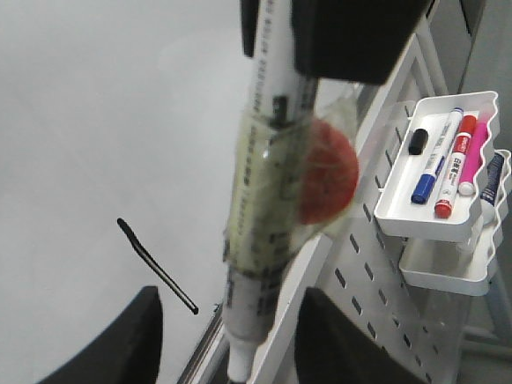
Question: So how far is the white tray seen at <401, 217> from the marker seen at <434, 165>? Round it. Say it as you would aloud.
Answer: Nine centimetres

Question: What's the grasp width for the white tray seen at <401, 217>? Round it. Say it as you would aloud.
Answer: Nine centimetres

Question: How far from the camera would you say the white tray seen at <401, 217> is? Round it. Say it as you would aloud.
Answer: Forty-three centimetres

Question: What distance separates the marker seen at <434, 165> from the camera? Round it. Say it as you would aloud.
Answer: Forty-seven centimetres

